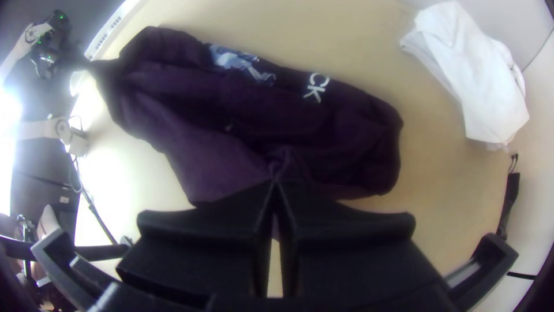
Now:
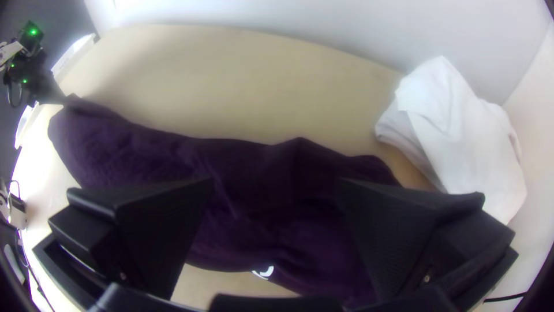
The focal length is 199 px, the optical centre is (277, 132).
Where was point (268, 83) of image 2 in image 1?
[322, 10]
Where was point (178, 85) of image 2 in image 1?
[252, 12]
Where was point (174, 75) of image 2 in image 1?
[246, 7]
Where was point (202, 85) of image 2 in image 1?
[272, 11]
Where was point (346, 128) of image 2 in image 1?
[379, 40]
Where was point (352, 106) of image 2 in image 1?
[383, 28]
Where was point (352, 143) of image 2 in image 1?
[383, 49]
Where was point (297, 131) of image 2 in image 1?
[344, 38]
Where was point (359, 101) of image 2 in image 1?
[388, 25]
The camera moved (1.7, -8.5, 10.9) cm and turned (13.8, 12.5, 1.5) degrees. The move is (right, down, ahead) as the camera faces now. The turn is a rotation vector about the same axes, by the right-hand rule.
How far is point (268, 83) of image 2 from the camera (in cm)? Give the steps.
In image 1: (322, 10)
Lens distortion: too large to triangulate
Estimated depth ~ 29.3 cm
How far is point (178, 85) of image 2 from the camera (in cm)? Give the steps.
In image 1: (252, 12)
Lens distortion: too large to triangulate
Estimated depth ~ 29.1 cm
